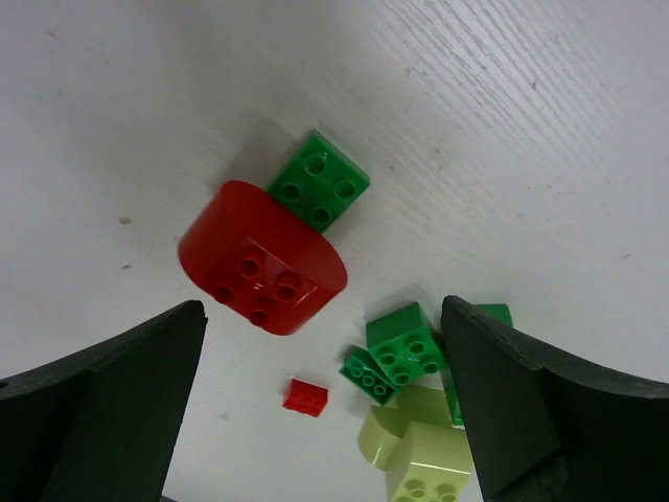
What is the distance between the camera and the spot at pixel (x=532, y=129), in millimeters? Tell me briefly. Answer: The range from the camera to the spot at pixel (x=532, y=129) is 168 mm.
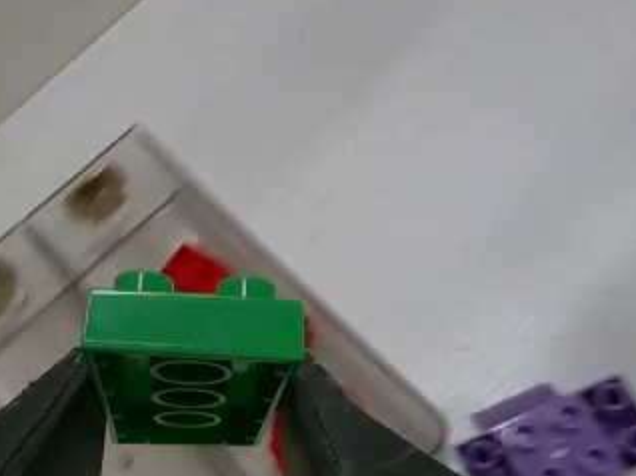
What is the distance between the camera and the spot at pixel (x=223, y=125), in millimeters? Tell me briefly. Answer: The range from the camera to the spot at pixel (x=223, y=125) is 482 mm.
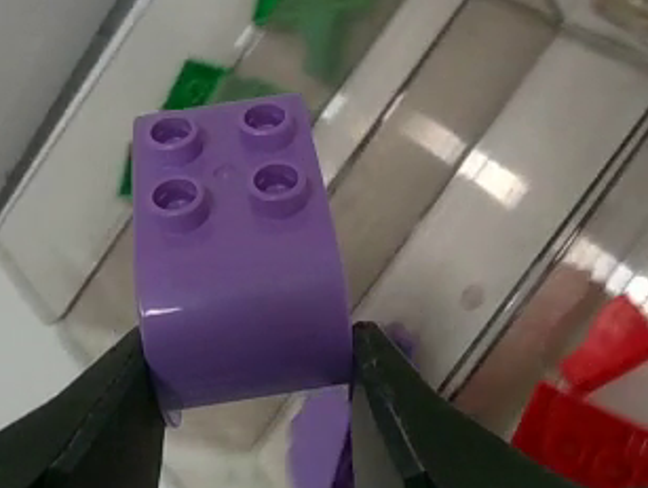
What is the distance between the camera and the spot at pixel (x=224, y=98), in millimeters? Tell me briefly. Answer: The range from the camera to the spot at pixel (x=224, y=98) is 340 mm.
